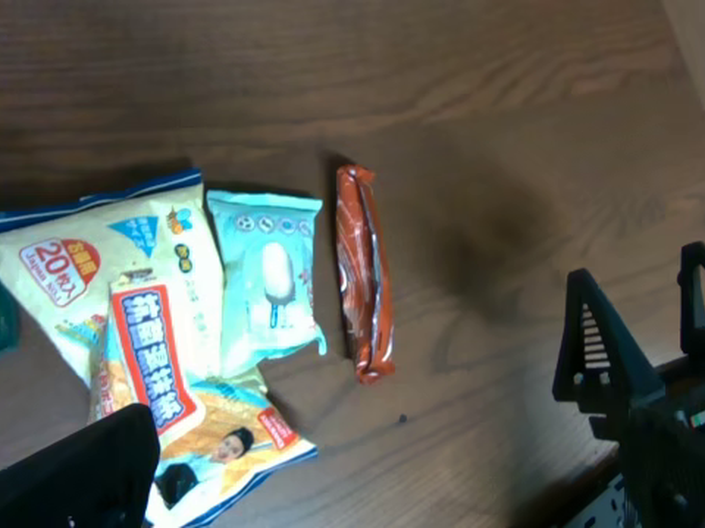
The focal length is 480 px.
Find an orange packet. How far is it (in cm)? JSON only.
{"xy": [362, 266], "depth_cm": 37.0}
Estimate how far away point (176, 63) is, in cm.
35.4
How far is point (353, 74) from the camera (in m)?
0.42
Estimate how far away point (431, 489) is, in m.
0.39
